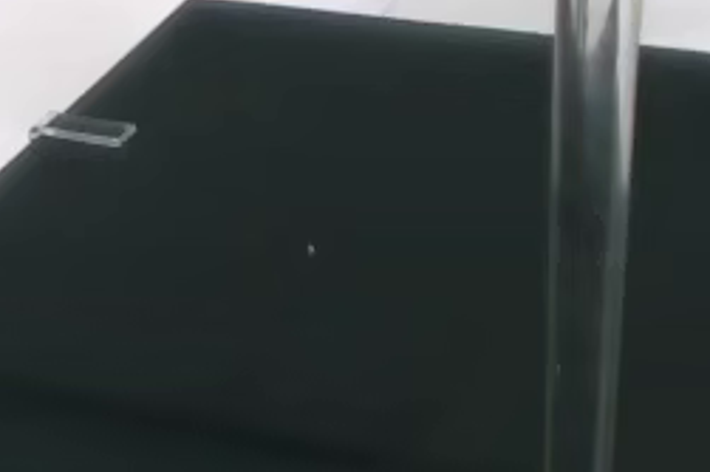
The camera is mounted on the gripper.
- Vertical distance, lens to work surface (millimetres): 378
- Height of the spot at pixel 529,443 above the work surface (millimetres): 0
